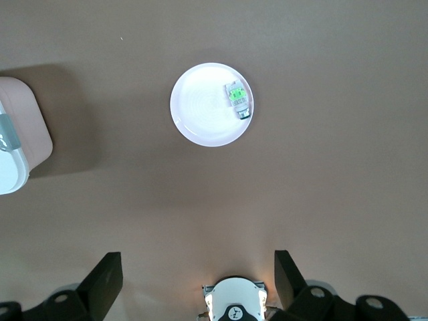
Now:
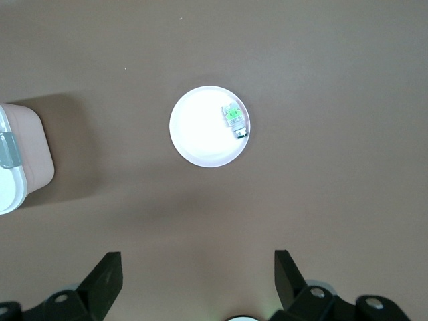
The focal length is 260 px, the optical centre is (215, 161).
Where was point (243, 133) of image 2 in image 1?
[246, 114]
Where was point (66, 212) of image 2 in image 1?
[68, 184]
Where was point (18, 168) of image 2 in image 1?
[17, 151]
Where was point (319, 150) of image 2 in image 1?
[321, 132]
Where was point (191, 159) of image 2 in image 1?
[192, 138]
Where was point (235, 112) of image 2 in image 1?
[239, 93]
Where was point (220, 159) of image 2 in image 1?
[221, 138]
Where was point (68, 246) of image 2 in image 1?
[72, 215]
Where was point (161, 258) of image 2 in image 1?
[162, 227]
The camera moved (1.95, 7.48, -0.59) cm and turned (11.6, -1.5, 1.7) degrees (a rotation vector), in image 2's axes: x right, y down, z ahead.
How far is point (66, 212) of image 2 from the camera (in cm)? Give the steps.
Match in image 1: (68, 184)
Lens distortion: small
Without the rotation = (68, 184) rotated by (-11.6, 1.5, -1.7) degrees = (73, 242)
Parallax in y = 242 − 212 = 30 px
Pixels from centre = 242 − 161 = 81 px
Depth = (focal length × move down − pixels from centre × move ahead) ÷ parallax = (260 × 7.48 − 81 × (-0.59)) ÷ 30 = (1944.8 − (-47.79)) ÷ 30 = 1992.59 ÷ 30 = 66.4 cm
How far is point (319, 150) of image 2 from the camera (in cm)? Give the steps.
Match in image 1: (321, 132)
Lens distortion: small
Without the rotation = (321, 132) rotated by (-11.6, 1.5, -1.7) degrees = (329, 182)
Parallax in y = 182 − 150 = 32 px
Pixels from centre = 182 − 161 = 21 px
Depth = (focal length × move down − pixels from centre × move ahead) ÷ parallax = (260 × 7.48 − 21 × (-0.59)) ÷ 32 = (1944.8 − (-12.39)) ÷ 32 = 1957.19 ÷ 32 = 61.2 cm
